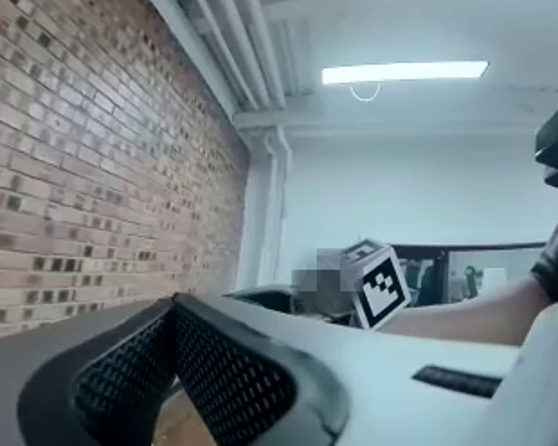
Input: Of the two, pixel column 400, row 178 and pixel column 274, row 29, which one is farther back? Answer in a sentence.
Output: Pixel column 400, row 178, it's more distant.
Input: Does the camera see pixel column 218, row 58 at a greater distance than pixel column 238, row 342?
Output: yes
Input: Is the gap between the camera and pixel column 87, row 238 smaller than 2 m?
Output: yes
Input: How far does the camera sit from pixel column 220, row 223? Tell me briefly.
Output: 2.5 m, roughly.
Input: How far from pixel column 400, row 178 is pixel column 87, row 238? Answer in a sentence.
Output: The distance is about 3.0 m.
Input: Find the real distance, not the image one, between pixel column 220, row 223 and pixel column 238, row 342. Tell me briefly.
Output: 2.4 m or so.
